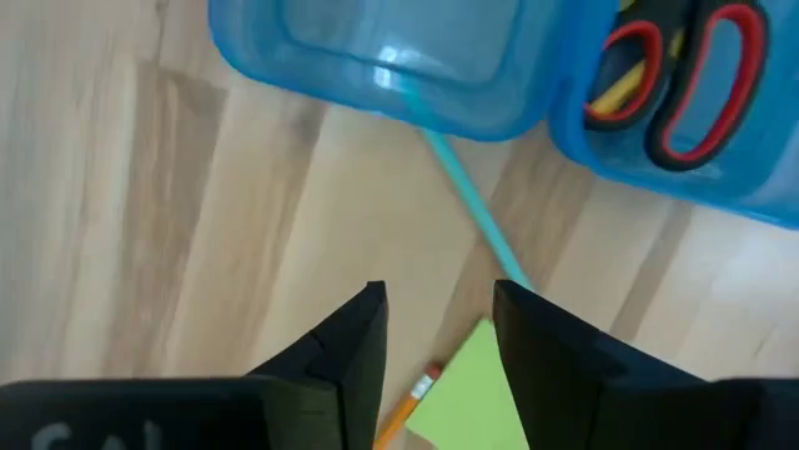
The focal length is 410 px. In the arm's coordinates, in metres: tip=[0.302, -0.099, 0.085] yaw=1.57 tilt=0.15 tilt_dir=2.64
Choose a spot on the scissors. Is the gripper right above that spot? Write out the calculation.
Scissors: at (653, 20)
Going straight down, the gripper lands at: (411, 227)
Offset right in the image ≈ 0.097 m
Offset up in the image ≈ 0.089 m
Image right, in the arm's axes = (cos(yaw), sin(yaw)) = (cos(1.57), sin(1.57)) = (0.001, 1.000)
Image up, in the arm's axes = (-sin(yaw), cos(yaw)) = (-1.000, 0.001)
Move = offset right × image right + offset up × image up = 0.097 × (0.001, 1.000) + 0.089 × (-1.000, 0.001) = (-0.089, 0.097) m
New position = tip + move = (0.302, -0.099) + (-0.089, 0.097) = (0.213, -0.002) m
Length of the move = √((-0.089)² + 0.097²) = 0.132 m
Lined up (within 0.02 m)? 0.132 ≥ 0.02, so no
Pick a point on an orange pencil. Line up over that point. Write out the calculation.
Orange pencil: at (401, 413)
Going straight down, the gripper lands at: (411, 227)
Offset right in the image ≈ -0.006 m
Offset up in the image ≈ -0.101 m
Image right, in the arm's axes = (cos(yaw), sin(yaw)) = (cos(1.57), sin(1.57)) = (0.001, 1.000)
Image up, in the arm's axes = (-sin(yaw), cos(yaw)) = (-1.000, 0.001)
Move = offset right × image right + offset up × image up = -0.006 × (0.001, 1.000) + (-0.101) × (-1.000, 0.001) = (0.101, -0.006) m
New position = tip + move = (0.302, -0.099) + (0.101, -0.006) = (0.403, -0.105) m
Length of the move = √(0.101² + (-0.006)²) = 0.101 m
Lined up to begin with (within 0.02 m)? 0.101 ≥ 0.02, so no
